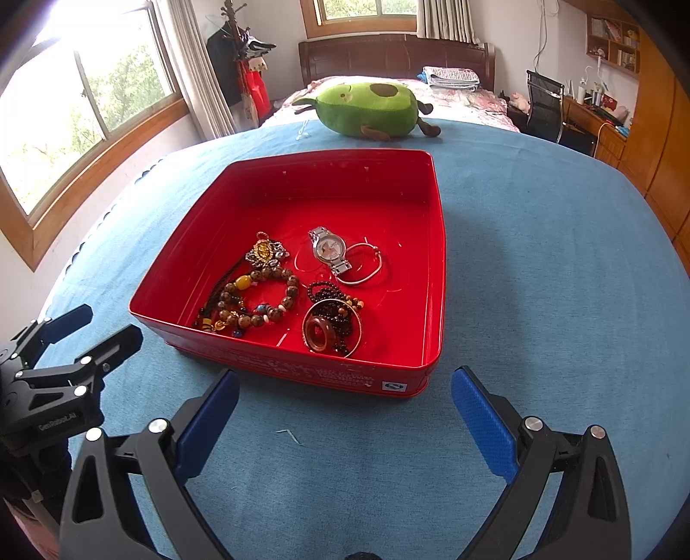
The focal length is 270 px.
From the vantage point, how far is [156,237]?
344mm

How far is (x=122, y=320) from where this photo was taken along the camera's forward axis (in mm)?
252

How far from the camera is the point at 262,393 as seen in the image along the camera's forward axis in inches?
7.57

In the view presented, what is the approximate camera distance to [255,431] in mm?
175

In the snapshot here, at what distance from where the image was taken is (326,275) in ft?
0.822

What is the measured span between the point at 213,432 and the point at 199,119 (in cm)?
206.7

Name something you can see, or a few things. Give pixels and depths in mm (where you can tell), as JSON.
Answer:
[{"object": "brown bead bracelet", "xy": [259, 302]}, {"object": "gold brooch", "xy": [264, 252], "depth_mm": 263}, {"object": "thin silver bangle", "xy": [367, 267]}, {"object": "silver watch", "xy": [330, 252], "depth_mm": 246}, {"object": "red tin box", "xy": [436, 267]}, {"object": "wooden ring", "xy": [329, 336]}]

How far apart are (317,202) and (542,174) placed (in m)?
0.373

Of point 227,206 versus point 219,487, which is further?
point 227,206

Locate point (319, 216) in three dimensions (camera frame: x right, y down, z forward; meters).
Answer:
(-0.030, -0.092, 0.302)

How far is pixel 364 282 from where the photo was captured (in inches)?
9.39

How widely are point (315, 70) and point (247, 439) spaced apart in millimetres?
2798

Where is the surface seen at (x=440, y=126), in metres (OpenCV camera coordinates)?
(0.192, -0.337, 0.430)

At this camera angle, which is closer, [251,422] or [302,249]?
[251,422]

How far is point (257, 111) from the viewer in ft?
5.718

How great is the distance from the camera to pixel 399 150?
0.247 metres

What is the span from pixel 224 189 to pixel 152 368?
0.229 metres

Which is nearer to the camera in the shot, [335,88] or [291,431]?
[291,431]
